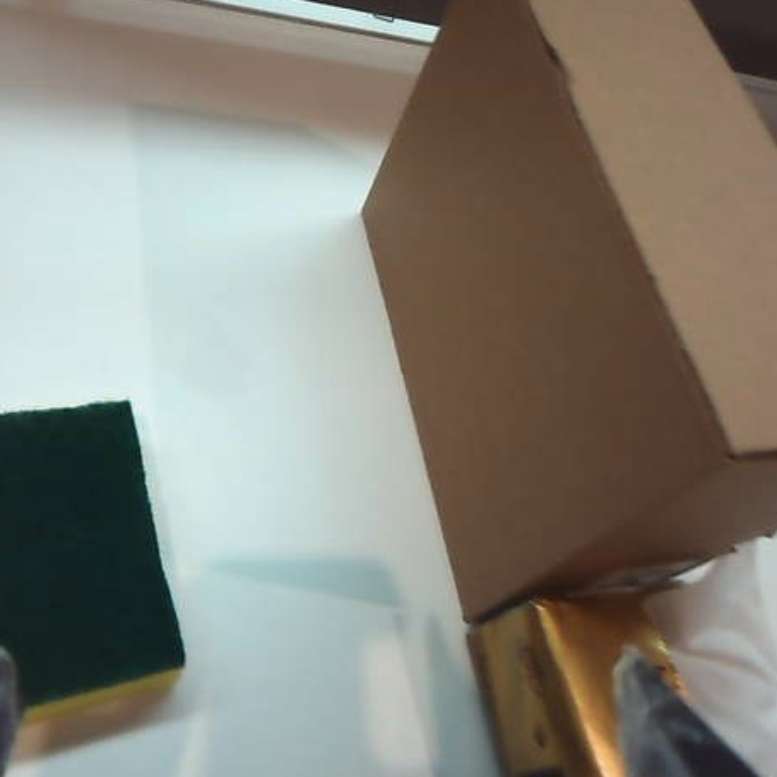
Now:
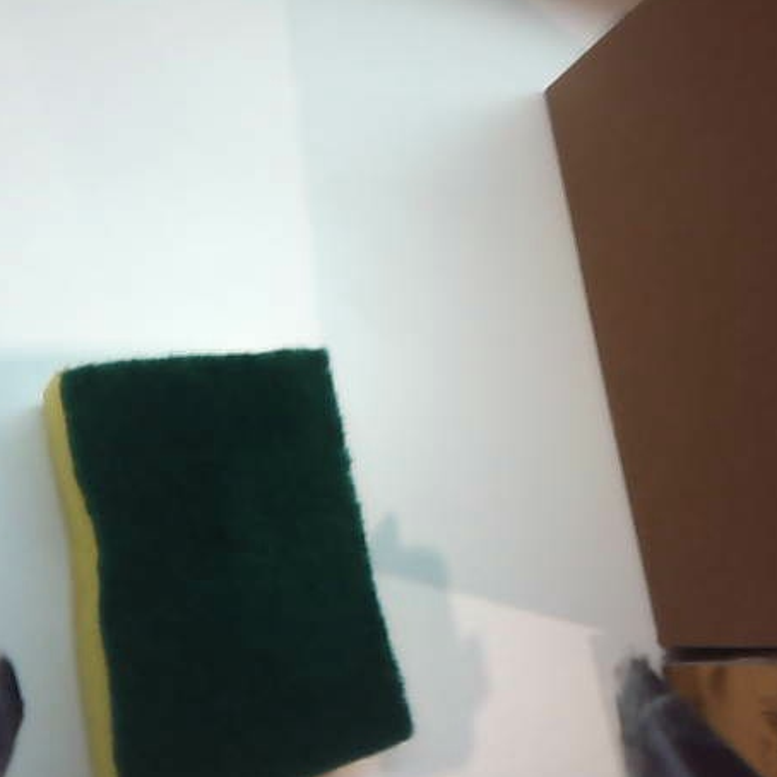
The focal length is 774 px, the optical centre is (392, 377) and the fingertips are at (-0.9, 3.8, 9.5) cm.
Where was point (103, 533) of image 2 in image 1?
out of view
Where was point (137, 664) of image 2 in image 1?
out of view
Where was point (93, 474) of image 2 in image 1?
out of view
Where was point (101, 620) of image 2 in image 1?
out of view
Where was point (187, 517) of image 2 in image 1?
[14, 517]
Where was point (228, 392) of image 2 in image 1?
[49, 433]
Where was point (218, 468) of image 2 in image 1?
[40, 484]
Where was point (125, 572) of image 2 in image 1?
out of view
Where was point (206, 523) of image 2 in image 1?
[28, 520]
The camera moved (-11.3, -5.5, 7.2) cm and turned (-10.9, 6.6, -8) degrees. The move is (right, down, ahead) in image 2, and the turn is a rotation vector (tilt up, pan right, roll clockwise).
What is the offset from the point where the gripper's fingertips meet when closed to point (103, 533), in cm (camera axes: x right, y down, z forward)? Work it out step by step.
In image 1: out of view, so can't triangulate
Estimated depth ≈ 16.7 cm
Right of the camera = (x - centre x) * depth / focal length = (103 - 392) * 16.7 / 774 = -6.2 cm
Down from the camera = (y - centre y) * depth / focal length = (533 - 377) * 16.7 / 774 = 3.4 cm
From the fingertips = (right, down, depth) - fingertips = (-6.2, 3.4, 16.7) - (-0.9, 3.8, 9.5) = (-5.3, -0.4, 7.2) cm
Between the fingers? no
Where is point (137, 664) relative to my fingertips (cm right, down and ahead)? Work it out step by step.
In image 1: out of view, so can't triangulate
Estimated depth ≈ 16.2 cm
Right of the camera = (x - centre x) * depth / focal length = (137 - 392) * 16.2 / 774 = -5.3 cm
Down from the camera = (y - centre y) * depth / focal length = (664 - 377) * 16.2 / 774 = 6.0 cm
From the fingertips = (right, down, depth) - fingertips = (-5.3, 6.0, 16.2) - (-0.9, 3.8, 9.5) = (-4.4, 2.2, 6.7) cm
Between the fingers? no
